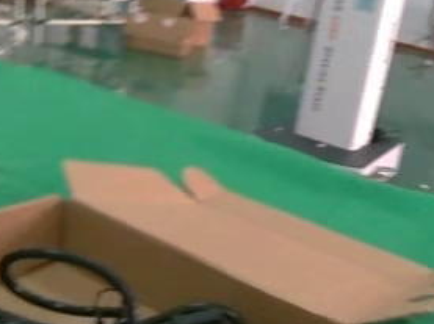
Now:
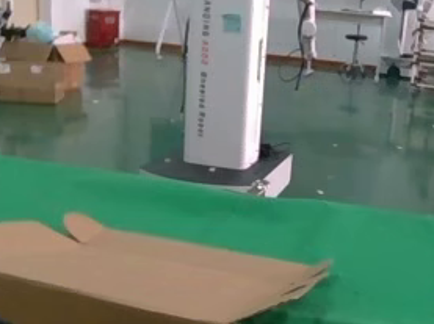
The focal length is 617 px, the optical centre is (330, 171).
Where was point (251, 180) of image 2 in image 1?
[361, 163]
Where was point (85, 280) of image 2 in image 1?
[200, 244]
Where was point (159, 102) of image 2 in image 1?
[276, 71]
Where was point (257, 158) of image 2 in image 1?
[369, 142]
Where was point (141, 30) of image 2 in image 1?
out of view
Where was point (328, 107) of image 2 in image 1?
out of view
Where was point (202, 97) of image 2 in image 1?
[323, 72]
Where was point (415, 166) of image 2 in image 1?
out of view
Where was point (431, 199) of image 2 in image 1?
out of view
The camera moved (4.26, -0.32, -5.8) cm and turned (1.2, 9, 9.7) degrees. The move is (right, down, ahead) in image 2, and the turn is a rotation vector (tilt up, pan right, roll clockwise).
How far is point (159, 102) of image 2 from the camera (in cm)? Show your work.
Same point in image 1: (276, 71)
Lens distortion: small
With the camera's turn undone = (276, 71) rotated by (-1.2, -9, -9.7) degrees = (161, 101)
Disparity in x = 161 - 159 = 2 px, too small to triangulate
Estimated depth: about 499.9 cm
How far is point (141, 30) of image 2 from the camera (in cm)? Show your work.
Same point in image 1: out of view, so can't triangulate
Estimated depth: about 721.3 cm
